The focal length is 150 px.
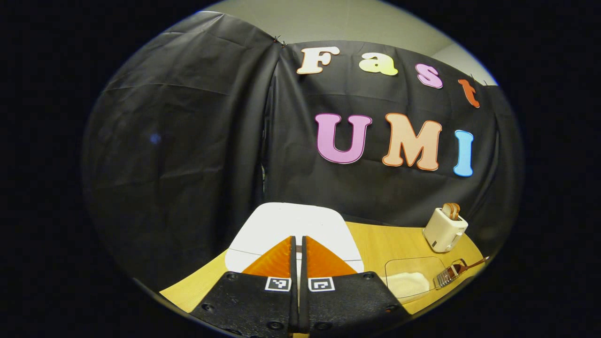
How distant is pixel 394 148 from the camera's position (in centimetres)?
62.0

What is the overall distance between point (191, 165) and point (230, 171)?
0.235m

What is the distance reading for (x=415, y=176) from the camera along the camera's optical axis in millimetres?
600

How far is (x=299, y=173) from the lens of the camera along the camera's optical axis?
2.727ft

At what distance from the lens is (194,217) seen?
476 millimetres

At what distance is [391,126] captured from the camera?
60.1 centimetres

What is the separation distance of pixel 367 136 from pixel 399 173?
27.2 centimetres

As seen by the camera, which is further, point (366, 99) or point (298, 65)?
point (298, 65)

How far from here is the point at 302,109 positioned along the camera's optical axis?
31.29 inches

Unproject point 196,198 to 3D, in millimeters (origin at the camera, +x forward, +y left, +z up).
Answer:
(493, 411, -114)

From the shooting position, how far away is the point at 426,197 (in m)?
0.593

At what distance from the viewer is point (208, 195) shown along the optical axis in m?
0.547

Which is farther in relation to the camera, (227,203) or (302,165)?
(302,165)

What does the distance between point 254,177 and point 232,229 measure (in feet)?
1.167

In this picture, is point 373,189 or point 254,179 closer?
point 373,189

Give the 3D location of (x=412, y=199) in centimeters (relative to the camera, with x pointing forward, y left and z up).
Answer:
(63.0, -60.5, -15.8)

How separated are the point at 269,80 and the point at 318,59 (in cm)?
36.0

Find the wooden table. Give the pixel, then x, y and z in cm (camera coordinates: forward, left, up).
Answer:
(389, 239), at (50.0, -38.1, -32.1)

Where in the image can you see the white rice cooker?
[293,225]
